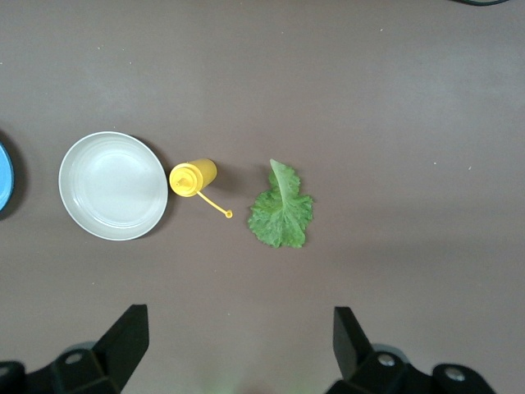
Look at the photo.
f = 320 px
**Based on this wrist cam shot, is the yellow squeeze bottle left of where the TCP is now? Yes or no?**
yes

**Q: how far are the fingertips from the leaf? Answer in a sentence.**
The separation between the fingertips and the leaf measures 16.4 inches.

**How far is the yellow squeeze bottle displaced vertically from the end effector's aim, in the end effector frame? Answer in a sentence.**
In the gripper frame, the yellow squeeze bottle's up/down displacement from the approach line is 2.3 inches up.

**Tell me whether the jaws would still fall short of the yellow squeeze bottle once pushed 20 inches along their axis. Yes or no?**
no

